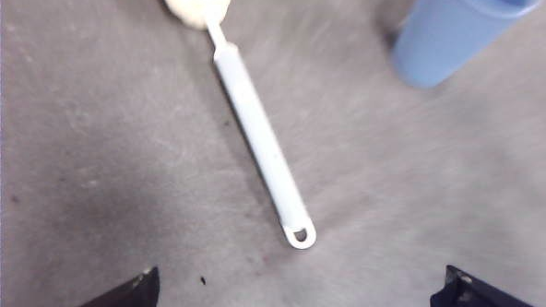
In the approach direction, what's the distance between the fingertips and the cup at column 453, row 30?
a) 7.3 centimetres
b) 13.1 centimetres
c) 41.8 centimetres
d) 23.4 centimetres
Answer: d) 23.4 centimetres
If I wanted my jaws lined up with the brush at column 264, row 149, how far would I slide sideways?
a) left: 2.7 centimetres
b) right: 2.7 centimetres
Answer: a) left: 2.7 centimetres
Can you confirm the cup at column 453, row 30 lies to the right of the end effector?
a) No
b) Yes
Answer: b) Yes
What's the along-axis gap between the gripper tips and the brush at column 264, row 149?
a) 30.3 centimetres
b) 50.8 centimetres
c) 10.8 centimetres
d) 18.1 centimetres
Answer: d) 18.1 centimetres
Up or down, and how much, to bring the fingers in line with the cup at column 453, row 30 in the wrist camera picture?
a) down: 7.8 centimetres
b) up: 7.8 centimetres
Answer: b) up: 7.8 centimetres
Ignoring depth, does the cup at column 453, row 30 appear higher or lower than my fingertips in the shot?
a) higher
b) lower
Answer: a) higher
